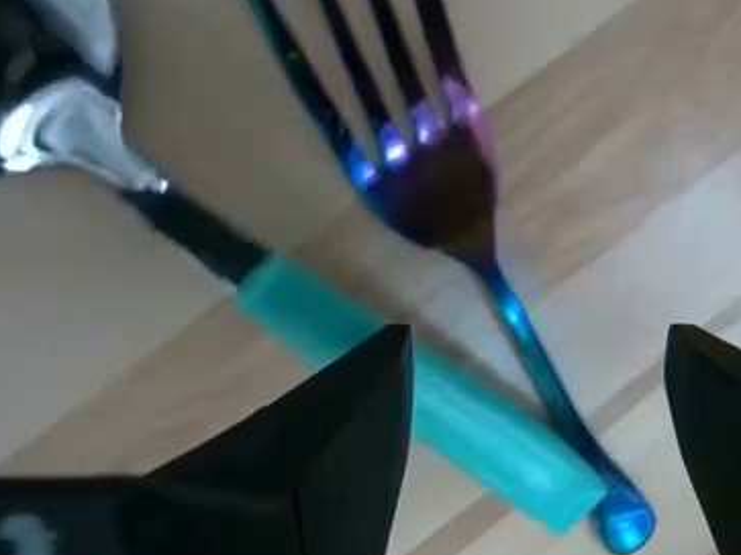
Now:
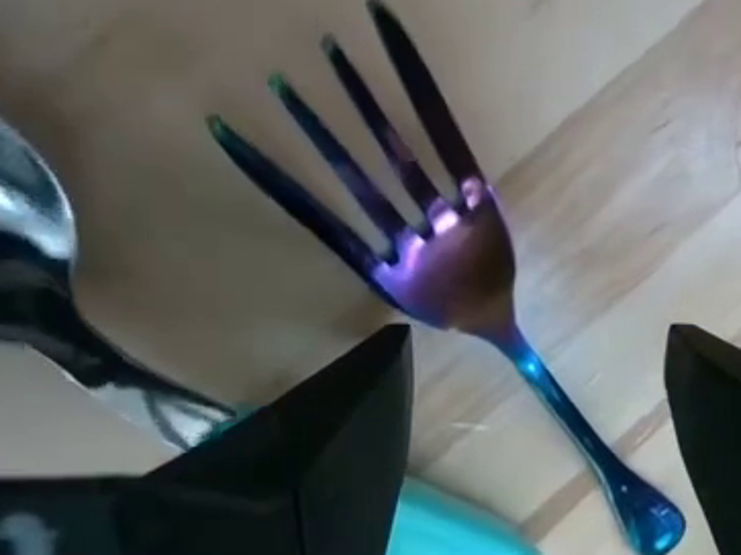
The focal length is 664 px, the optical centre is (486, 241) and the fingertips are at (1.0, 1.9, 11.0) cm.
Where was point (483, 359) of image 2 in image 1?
[465, 292]
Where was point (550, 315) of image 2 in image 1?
[529, 259]
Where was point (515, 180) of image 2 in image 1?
[502, 113]
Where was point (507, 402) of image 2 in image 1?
[487, 347]
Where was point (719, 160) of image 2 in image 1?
[697, 127]
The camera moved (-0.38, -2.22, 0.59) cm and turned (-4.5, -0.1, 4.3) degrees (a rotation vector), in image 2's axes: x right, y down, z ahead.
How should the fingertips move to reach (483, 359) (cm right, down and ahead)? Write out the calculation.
Match in image 1: (465, 292)
Lens distortion: small
Without the rotation = (465, 292) rotated by (4.5, 0.1, -4.3) degrees = (468, 241)
Parallax in y = 241 - 359 = -118 px
Pixels from centre = 241 - 241 = 0 px
Depth = (focal length * move down - pixels from centre * move ahead) / parallax = (664 * (-2.22) - 0 * 0.59) / (-118) = (-1474.08 - 0) / (-118) = -1474.08 / (-118) = 12.5 cm
Right of the camera = (x - centre x) * depth / focal length = (483 - 486) * 12.5 / 664 = -0.1 cm
Down from the camera = (y - centre y) * depth / focal length = (359 - 241) * 12.5 / 664 = 2.2 cm
From the fingertips = (right, down, depth) - fingertips = (-0.1, 2.2, 12.5) - (1.0, 1.9, 11.0) = (-1.1, 0.3, 1.5) cm
Would the fingertips close on that exact spot? maybe
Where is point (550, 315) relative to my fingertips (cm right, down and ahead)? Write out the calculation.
Match in image 1: (529, 259)
Lens distortion: small
Without the rotation = (529, 259) rotated by (4.5, 0.1, -4.3) degrees = (529, 204)
Parallax in y = 204 - 315 = -111 px
Pixels from centre = 204 - 241 = -37 px
Depth = (focal length * move down - pixels from centre * move ahead) / parallax = (664 * (-2.22) - (-37) * 0.59) / (-111) = (-1474.08 - (-21.83)) / (-111) = -1452.25 / (-111) = 13.1 cm
Right of the camera = (x - centre x) * depth / focal length = (550 - 486) * 13.1 / 664 = 1.3 cm
Down from the camera = (y - centre y) * depth / focal length = (315 - 241) * 13.1 / 664 = 1.5 cm
From the fingertips = (right, down, depth) - fingertips = (1.3, 1.5, 13.1) - (1.0, 1.9, 11.0) = (0.3, -0.4, 2.1) cm
Would the fingertips close on that exact spot? no
